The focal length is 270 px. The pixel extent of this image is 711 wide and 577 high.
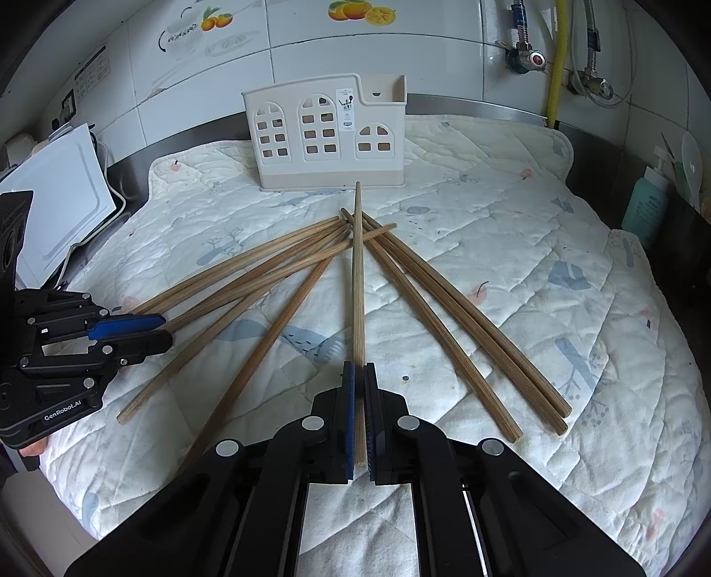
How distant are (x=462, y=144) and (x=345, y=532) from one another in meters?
0.45

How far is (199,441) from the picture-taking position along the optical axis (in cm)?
10.9

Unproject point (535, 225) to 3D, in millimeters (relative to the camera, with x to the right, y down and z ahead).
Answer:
(191, -81, 235)

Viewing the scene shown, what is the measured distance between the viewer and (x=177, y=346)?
15.6cm

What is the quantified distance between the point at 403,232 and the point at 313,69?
0.33 meters

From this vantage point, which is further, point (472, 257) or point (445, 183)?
point (445, 183)

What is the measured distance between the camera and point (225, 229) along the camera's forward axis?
265mm

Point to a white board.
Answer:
[58,213]

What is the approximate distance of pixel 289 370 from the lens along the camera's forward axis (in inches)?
5.61

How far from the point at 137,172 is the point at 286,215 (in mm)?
498

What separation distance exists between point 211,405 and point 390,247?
0.16 metres

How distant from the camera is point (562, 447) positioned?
0.303 feet

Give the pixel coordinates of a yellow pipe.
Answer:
[558,59]

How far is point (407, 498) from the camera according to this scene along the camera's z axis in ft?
0.30

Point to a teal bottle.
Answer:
(644, 204)

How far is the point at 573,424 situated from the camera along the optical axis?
3.88 inches

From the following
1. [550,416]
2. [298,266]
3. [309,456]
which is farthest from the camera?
[298,266]

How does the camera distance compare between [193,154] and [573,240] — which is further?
[193,154]

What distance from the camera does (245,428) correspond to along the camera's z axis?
0.387ft

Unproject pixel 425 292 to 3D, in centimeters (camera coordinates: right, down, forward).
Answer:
(4.6, -0.6, 17.6)
